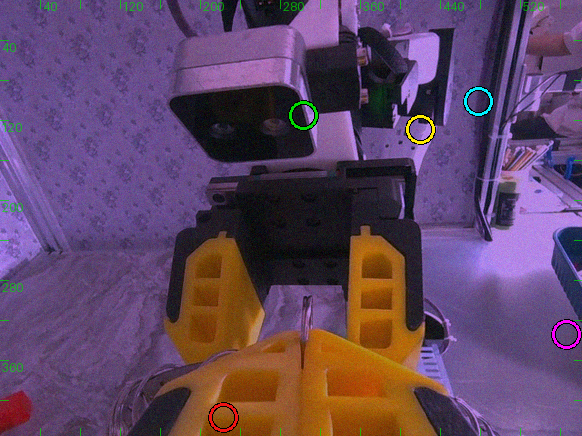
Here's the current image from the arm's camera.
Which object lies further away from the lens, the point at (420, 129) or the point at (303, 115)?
the point at (420, 129)
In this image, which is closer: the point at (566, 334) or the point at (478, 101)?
the point at (566, 334)
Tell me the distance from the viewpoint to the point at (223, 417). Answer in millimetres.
58 mm
